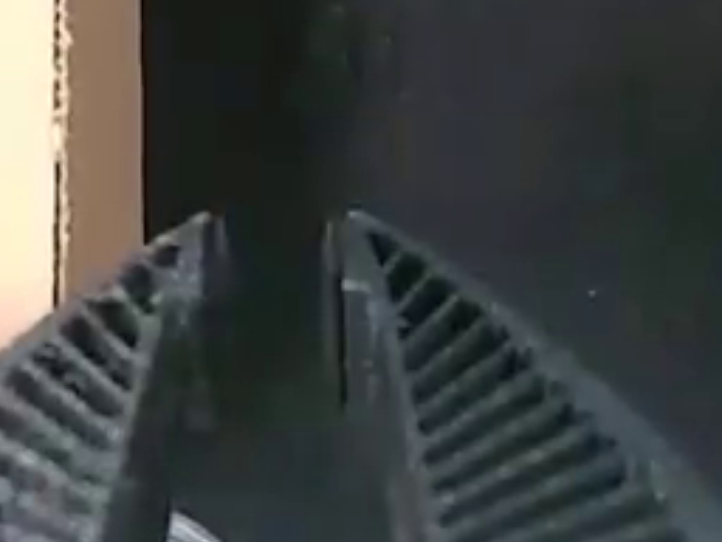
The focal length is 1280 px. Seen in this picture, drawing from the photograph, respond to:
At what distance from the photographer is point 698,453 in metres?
0.194

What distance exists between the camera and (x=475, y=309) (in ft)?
0.395

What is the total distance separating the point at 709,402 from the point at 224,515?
0.074 m

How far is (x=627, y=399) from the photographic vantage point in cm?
19.5

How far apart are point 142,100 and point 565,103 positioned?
67mm

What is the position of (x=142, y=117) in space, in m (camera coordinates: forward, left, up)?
(0.201, 0.035, 0.024)

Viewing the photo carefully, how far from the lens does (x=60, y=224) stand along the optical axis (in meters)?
0.147

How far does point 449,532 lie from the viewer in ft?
0.320

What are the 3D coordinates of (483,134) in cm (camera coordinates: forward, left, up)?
(19.8, -1.9, 2.1)

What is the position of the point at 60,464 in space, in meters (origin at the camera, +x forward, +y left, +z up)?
(0.100, 0.023, -0.015)

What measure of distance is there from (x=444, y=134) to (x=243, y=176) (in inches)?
1.27

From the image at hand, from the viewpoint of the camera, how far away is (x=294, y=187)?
20.0 cm

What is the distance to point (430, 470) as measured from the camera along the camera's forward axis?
0.103 m

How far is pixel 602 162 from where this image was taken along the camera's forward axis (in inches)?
7.74

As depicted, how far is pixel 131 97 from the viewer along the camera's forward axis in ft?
0.630
